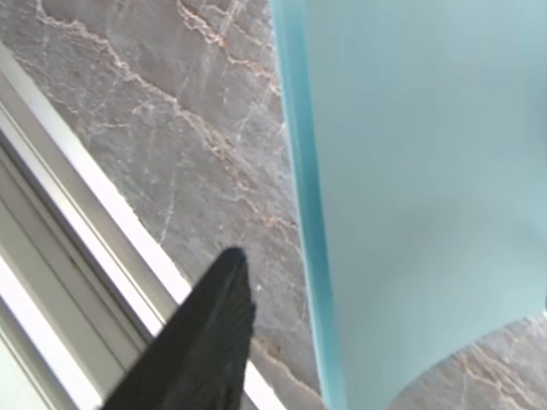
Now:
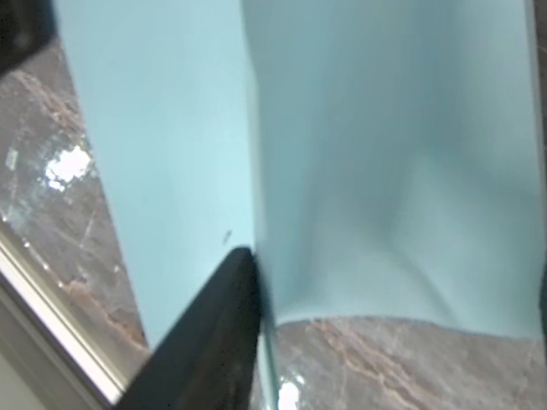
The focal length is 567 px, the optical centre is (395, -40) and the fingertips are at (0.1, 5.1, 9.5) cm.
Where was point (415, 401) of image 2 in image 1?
[528, 406]
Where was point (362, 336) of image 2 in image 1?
[482, 346]
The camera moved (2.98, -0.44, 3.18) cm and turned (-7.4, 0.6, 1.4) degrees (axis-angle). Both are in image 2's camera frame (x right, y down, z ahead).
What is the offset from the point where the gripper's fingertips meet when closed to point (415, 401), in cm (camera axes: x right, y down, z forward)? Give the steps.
Same point in image 1: (528, 406)
Lens distortion: small
Without the rotation = (528, 406) rotated by (7.4, -0.6, -1.4) degrees = (520, 294)
Shift in y = 294 − 401 = -107 px
Pixels from centre = 294 − (-40) = 334 px
Depth = (focal length × move down − pixels from centre × move ahead) ÷ shift = (567 × (-0.44) − 334 × 3.18) ÷ (-107) = (-249.48 − 1062.12) ÷ (-107) = -1311.6 ÷ (-107) = 12.3 cm
Right of the camera ≈ 0.4 cm
Down from the camera ≈ 9.0 cm
Offset = (right, down, depth) − fingertips = (0.4, 9.0, 12.3) − (0.1, 5.1, 9.5) = (0.3, 3.9, 2.8) cm
Is that point where the fingertips would close? no
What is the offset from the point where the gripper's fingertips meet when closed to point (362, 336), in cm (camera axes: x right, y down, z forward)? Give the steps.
Same point in image 1: (482, 346)
Lens distortion: small
Without the rotation = (482, 346) rotated by (7.4, -0.6, -1.4) degrees = (478, 245)
Shift in x = 478 − 362 = 116 px
Pixels from centre = 478 − 395 = 83 px
Depth = (focal length × move right − pixels from centre × move ahead) ÷ shift = (567 × 2.98 − 83 × 3.18) ÷ 116 = (1689.66 − 263.94) ÷ 116 = 1425.72 ÷ 116 = 12.3 cm
Right of the camera ≈ -0.7 cm
Down from the camera ≈ 7.6 cm
Offset = (right, down, depth) − fingertips = (-0.7, 7.6, 12.3) − (0.1, 5.1, 9.5) = (-0.8, 2.5, 2.8) cm
Is that point where the fingertips would close? no
